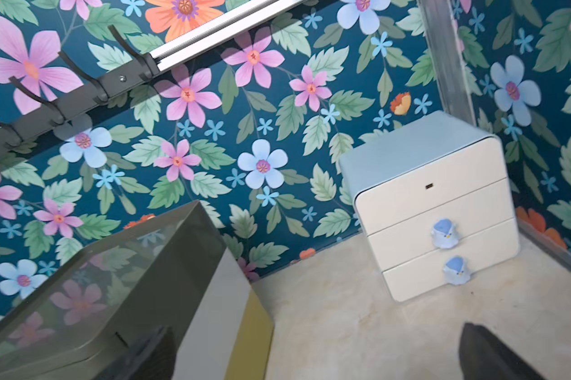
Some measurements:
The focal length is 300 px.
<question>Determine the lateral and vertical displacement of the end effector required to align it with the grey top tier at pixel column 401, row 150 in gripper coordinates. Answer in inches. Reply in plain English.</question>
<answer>Move the gripper 4.6 in right and 2.7 in down.</answer>
